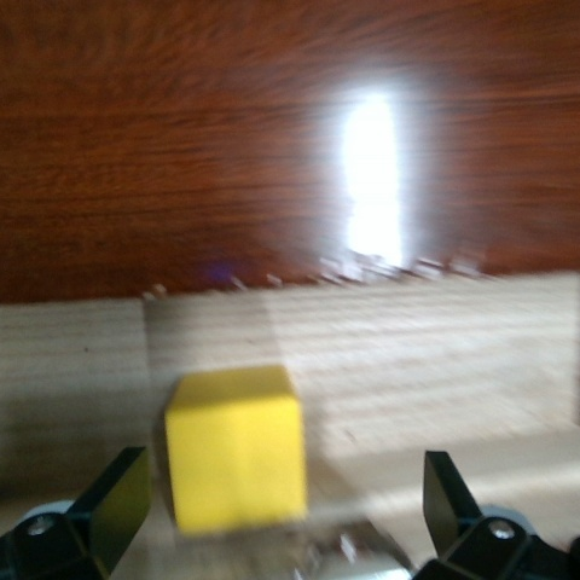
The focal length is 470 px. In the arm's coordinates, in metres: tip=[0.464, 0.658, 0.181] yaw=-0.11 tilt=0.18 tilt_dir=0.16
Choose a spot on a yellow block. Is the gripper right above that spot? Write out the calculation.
Yellow block: pixel (235, 425)
Going straight down, the gripper lands at: (286, 444)
Error right in the image ≈ -0.019 m
Error up in the image ≈ 0.009 m
Image right, in the arm's axes = (cos(yaw), sin(yaw)) = (cos(-0.11), sin(-0.11)) = (0.994, -0.110)
Image up, in the arm's axes = (-sin(yaw), cos(yaw)) = (0.110, 0.994)
Move = error right × image right + error up × image up = -0.019 × (0.994, -0.110) + 0.009 × (0.110, 0.994) = (-0.018, 0.011) m
Goal = tip + move = (0.464, 0.658) + (-0.018, 0.011) = (0.446, 0.669) m
Length of the move = √((-0.018)² + 0.011²) = 0.021 m
Lined up (within 0.02 m)? 0.021 ≥ 0.02, so no
